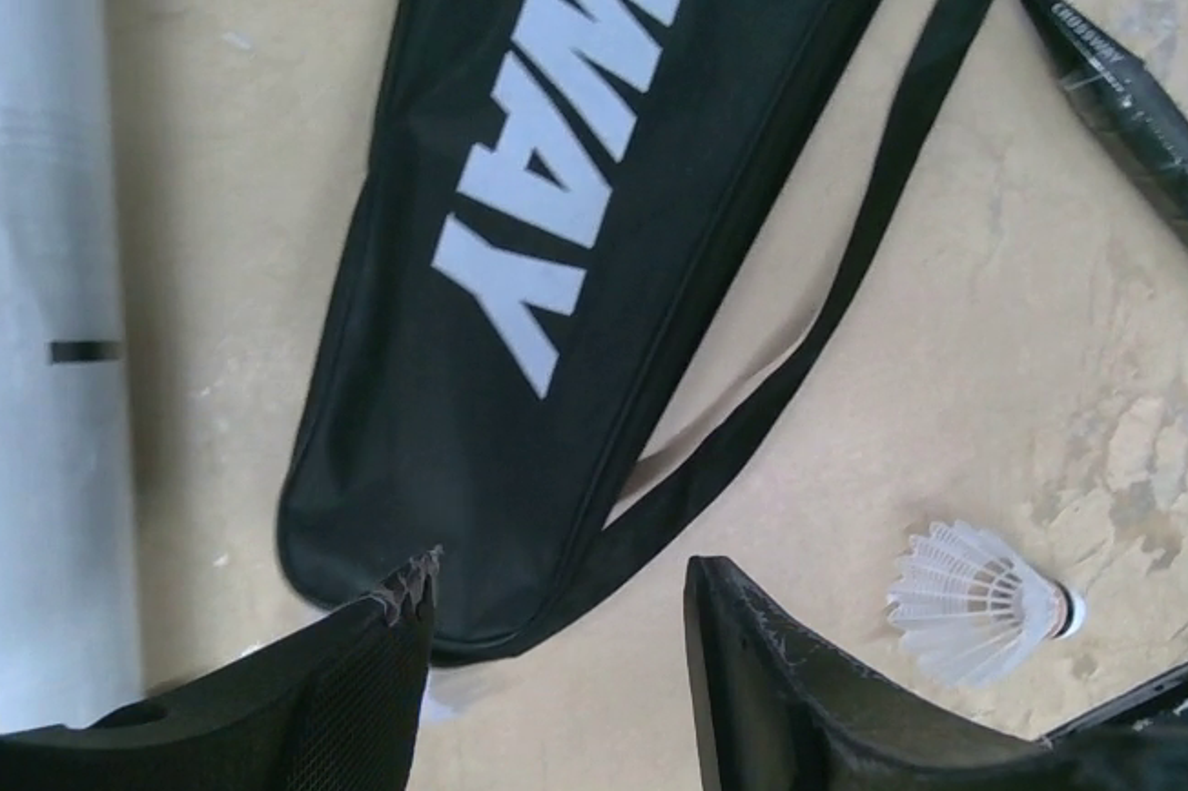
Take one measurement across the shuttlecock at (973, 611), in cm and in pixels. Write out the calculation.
Actual size ≈ 6.6 cm
Opposite edges: (928, 675), (1016, 552)
Size in the image = √((1016 − 928)² + (675 − 552)²) = 151 px
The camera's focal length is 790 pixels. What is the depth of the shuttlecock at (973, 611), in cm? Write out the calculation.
Distance = focal length × actual size / size in the image = 790 × 6.6 / 151 = 34.5 cm
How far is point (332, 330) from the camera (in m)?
0.24
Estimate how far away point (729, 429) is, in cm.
29.3
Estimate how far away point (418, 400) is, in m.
0.24
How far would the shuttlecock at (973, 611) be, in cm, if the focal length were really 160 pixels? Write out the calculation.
Distance = focal length × actual size / size in the image = 160 × 6.6 / 151 = 7.0 cm
